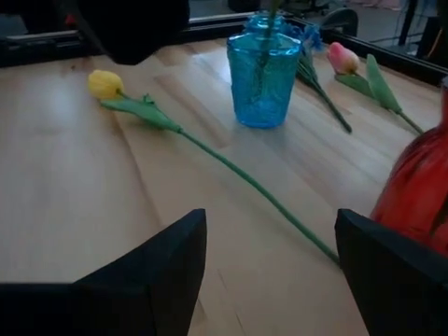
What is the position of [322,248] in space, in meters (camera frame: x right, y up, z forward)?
(0.061, -0.049, 0.184)

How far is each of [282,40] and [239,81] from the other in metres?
0.053

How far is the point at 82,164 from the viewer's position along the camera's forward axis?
0.863 feet

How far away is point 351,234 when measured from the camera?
0.297ft

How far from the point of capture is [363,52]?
1.527 ft

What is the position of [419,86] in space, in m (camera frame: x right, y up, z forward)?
(0.256, 0.107, 0.378)

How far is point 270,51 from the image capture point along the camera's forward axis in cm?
26.4

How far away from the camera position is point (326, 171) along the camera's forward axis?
0.806ft

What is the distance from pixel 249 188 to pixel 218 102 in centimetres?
15.0

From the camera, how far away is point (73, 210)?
220mm

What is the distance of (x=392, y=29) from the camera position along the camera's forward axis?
3.513 m

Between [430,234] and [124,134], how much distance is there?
0.261m

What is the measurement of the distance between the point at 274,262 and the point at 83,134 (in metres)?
0.225

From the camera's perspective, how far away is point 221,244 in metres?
0.192

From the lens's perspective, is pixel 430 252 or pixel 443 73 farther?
pixel 443 73

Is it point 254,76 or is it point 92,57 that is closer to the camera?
point 254,76

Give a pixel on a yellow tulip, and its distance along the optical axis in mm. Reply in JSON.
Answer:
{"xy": [105, 85], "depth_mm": 337}

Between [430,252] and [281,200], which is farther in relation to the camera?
[281,200]
